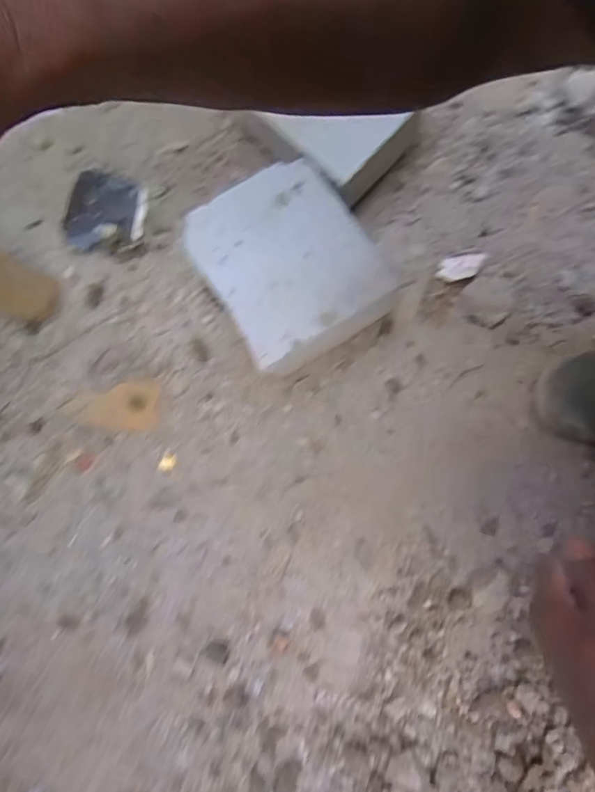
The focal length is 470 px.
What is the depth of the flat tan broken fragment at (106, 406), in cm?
53.4
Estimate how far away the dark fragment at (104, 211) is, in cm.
58.0
